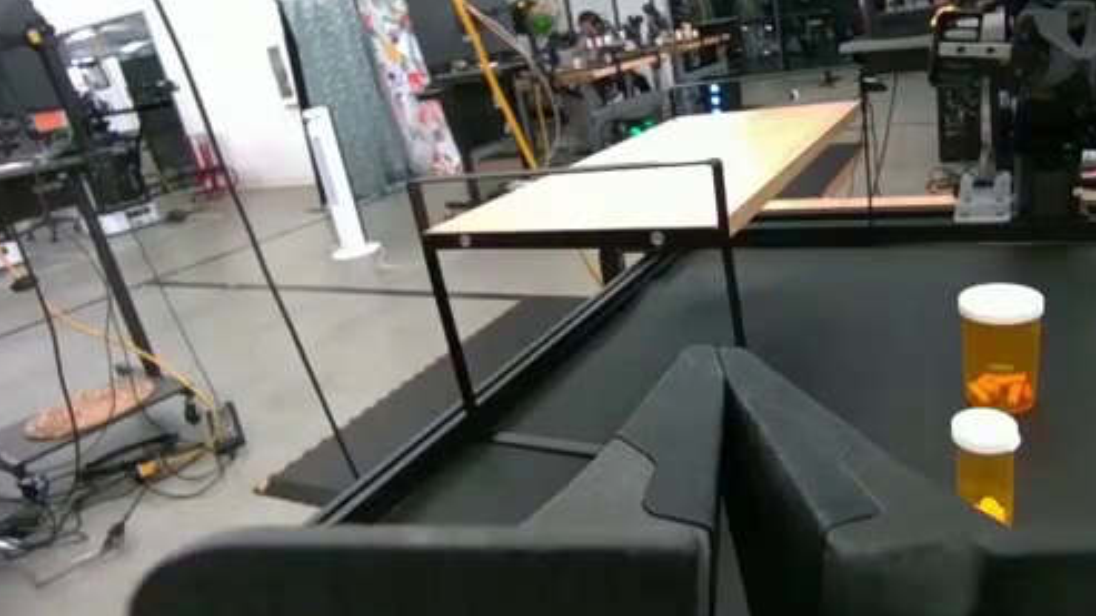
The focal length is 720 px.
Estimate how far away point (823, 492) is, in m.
0.064
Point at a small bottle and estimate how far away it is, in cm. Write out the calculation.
Location: (983, 425)
Edges: (957, 468), (1014, 468)
Span in pixels = 1014 - 957 = 57 px
True span: about 2.3 cm
Depth = focal length * true span / span in pixels = 720 * 2.3 / 57 = 29.1 cm
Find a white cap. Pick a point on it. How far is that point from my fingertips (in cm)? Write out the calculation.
Where the fingertips would meet: pixel (713, 389), depth: about 11.0 cm
White cap: pixel (992, 303), depth: about 41.6 cm
Ahead = object depth - fingertip depth = 41.6 - 11.0 = 30.6 cm
Right of the fingertips: about 19.0 cm
Down from the fingertips: about 0.4 cm
Total distance = sqrt(ahead^2 + right^2 + down^2) = sqrt(30.6^2 + 19.0^2 + 0.4^2) = 36.0 cm
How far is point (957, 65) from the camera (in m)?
0.550
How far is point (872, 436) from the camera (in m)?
0.427
